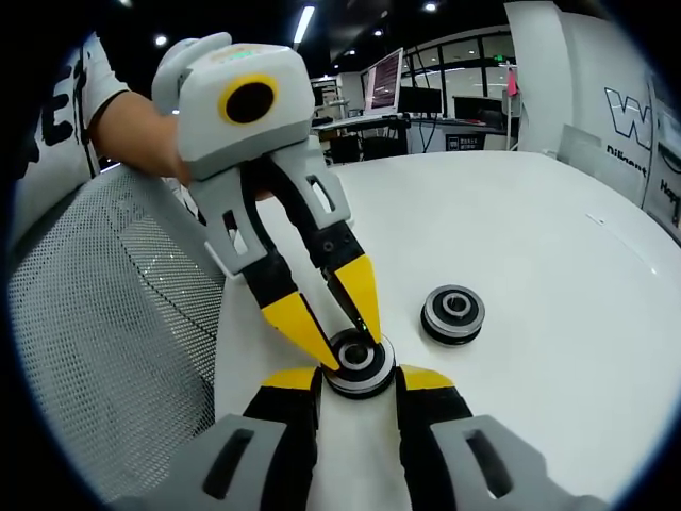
nearest to cam (the spot at pixel [424, 128]|the small metal wheel at pixel [358, 364])	The small metal wheel at pixel [358, 364]
farther from viewpoint the spot at pixel [194, 169] vs the spot at pixel [227, 203]	The spot at pixel [227, 203]
the spot at pixel [522, 174] depth estimate	397 mm
the spot at pixel [495, 126] depth value	1697 mm
the small metal wheel at pixel [358, 364] to the spot at pixel [243, 159] dist	117 mm
